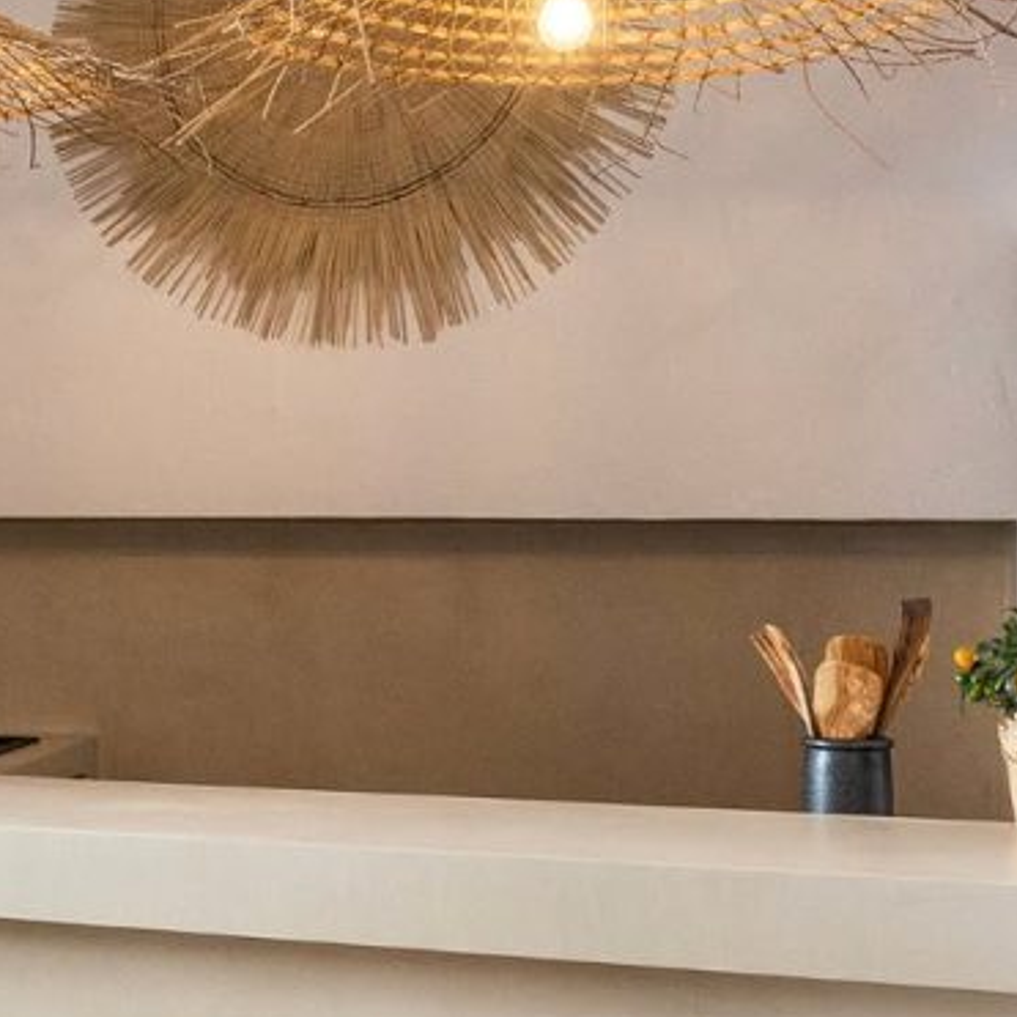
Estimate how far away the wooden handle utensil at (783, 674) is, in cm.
234.0
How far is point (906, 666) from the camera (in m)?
2.387
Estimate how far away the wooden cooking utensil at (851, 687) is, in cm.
232.0
